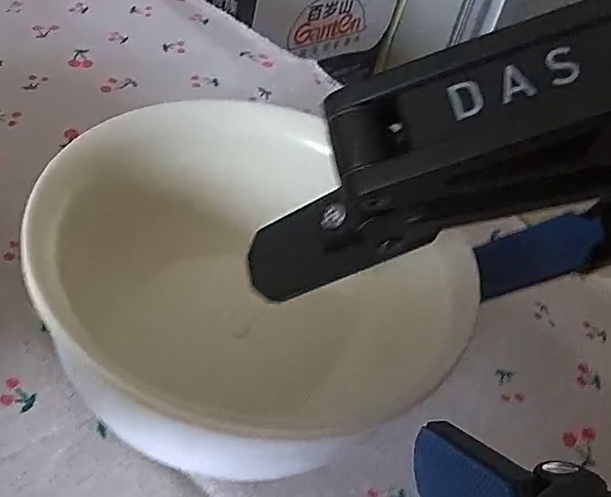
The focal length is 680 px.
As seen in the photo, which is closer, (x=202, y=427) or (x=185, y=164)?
(x=202, y=427)

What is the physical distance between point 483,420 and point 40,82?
0.23m

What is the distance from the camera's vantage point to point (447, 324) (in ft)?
0.54

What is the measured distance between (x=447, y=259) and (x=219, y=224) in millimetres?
72

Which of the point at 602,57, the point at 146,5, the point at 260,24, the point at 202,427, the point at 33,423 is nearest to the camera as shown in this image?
the point at 602,57

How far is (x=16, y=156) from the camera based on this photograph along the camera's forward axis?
0.812ft

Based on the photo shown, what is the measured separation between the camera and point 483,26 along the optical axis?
0.75 m

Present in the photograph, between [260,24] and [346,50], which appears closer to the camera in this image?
[260,24]

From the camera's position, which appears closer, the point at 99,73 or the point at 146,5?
the point at 99,73

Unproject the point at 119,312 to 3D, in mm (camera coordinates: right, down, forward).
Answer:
(-51, 18, 184)

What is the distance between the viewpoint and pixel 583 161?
10.7 cm

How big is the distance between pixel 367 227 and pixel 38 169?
16.3cm

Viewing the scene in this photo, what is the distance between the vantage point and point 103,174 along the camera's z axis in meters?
0.18

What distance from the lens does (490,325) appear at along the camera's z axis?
24.4 cm

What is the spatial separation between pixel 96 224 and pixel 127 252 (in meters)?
0.01

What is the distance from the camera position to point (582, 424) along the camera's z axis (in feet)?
0.72

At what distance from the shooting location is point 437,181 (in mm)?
109

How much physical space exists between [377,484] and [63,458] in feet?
0.29

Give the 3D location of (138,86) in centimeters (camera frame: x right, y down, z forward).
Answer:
(-7.5, -7.5, 30.2)

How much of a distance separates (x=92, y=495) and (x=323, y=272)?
0.09 m

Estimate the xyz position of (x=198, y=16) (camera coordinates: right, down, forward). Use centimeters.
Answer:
(-5.6, -12.8, 35.7)

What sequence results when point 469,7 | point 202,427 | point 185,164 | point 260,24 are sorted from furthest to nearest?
point 469,7 → point 260,24 → point 185,164 → point 202,427

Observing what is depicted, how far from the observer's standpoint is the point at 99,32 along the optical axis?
32.9 centimetres
